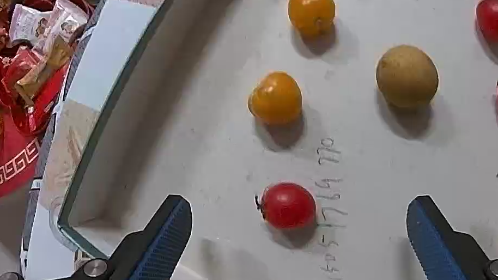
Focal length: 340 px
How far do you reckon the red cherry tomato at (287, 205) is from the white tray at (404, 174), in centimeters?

5.5

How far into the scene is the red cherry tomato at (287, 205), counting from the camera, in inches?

4.9

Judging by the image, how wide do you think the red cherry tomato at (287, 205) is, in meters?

0.022

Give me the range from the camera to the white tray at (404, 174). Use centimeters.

14.3

